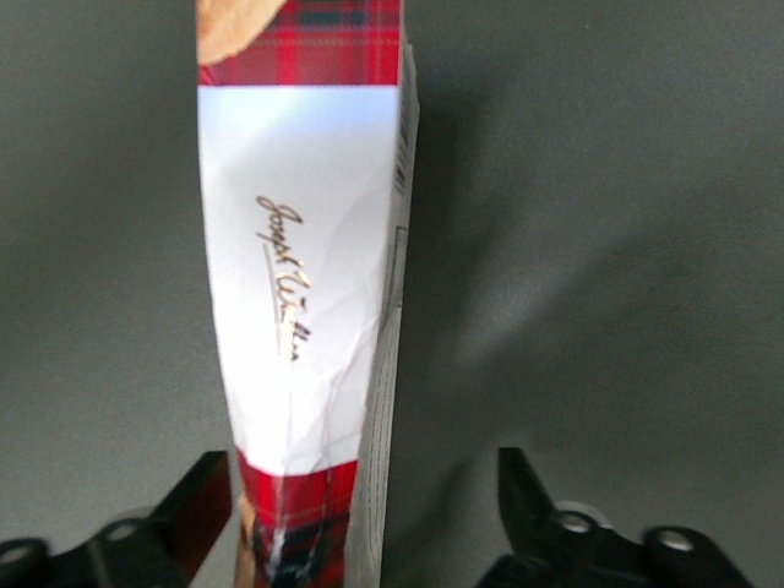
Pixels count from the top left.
The side offset from the fingertips to the box at x=308, y=308 works out to 4 millimetres left.
